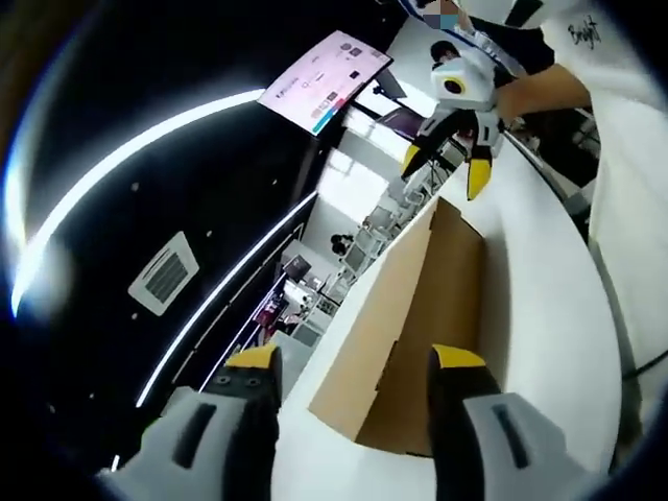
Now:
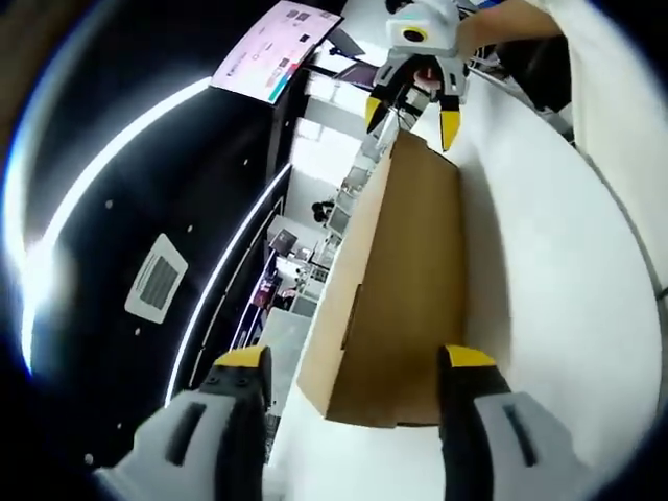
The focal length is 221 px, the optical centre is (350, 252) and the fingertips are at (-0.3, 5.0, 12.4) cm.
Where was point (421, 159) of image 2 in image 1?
[455, 230]
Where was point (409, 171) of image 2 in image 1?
[443, 241]
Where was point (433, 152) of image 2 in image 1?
[465, 224]
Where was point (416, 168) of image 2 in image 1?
[450, 238]
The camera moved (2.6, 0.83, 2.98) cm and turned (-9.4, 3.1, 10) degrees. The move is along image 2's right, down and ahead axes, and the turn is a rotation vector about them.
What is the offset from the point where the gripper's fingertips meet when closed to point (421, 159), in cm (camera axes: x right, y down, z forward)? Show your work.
Match in image 1: (455, 230)
Lens distortion: too large to triangulate
Depth ≈ 22.0 cm
Right of the camera ≈ 7.9 cm
Down from the camera ≈ -10.4 cm
Offset = (right, down, depth) - fingertips = (7.9, -10.4, 22.0) - (-0.3, 5.0, 12.4) = (8.2, -15.4, 9.6) cm
Between the fingers? no
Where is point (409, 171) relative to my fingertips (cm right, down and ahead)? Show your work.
Match in image 1: (443, 241)
Lens distortion: too large to triangulate
Depth ≈ 19.9 cm
Right of the camera ≈ 5.8 cm
Down from the camera ≈ -7.9 cm
Offset = (right, down, depth) - fingertips = (5.8, -7.9, 19.9) - (-0.3, 5.0, 12.4) = (6.1, -12.9, 7.5) cm
Between the fingers? no
